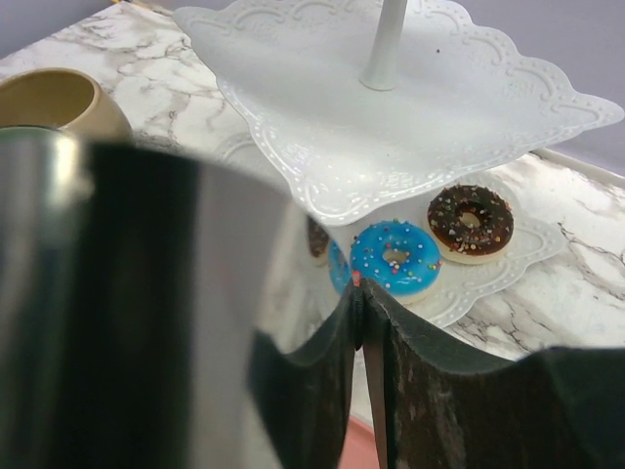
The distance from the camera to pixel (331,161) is 188 mm.
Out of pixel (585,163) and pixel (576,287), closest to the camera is pixel (576,287).
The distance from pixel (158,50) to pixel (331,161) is 416 mm.
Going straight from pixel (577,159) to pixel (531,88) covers 223 mm.
